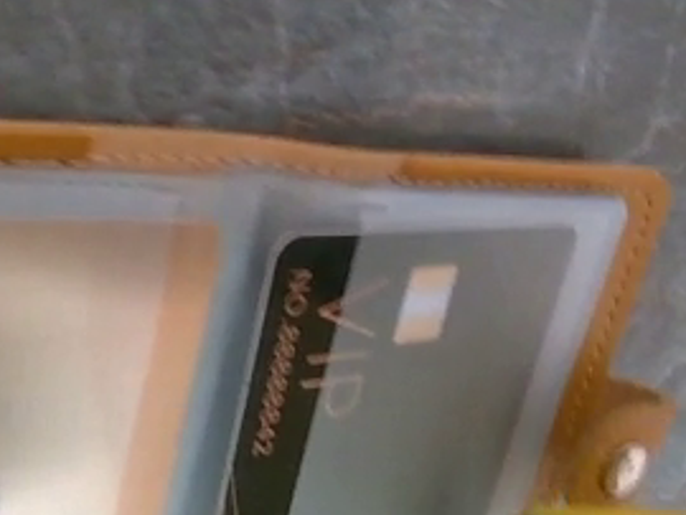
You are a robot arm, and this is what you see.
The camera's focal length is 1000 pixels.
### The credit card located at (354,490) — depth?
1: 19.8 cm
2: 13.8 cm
2: 13.8 cm

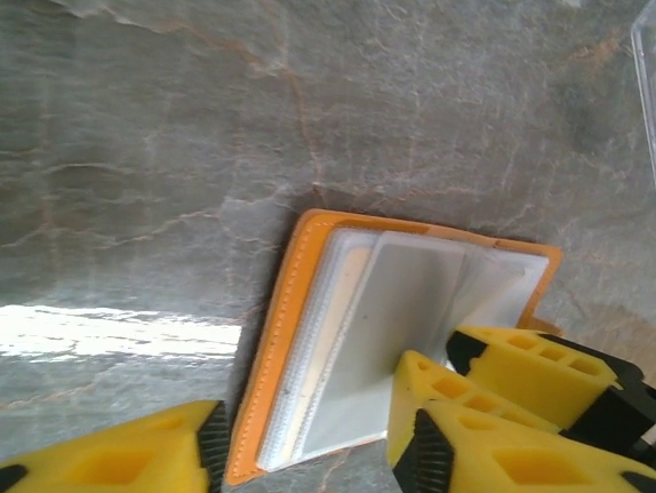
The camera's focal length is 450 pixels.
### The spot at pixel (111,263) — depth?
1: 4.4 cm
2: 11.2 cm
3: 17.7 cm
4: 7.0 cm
2: 11.2 cm

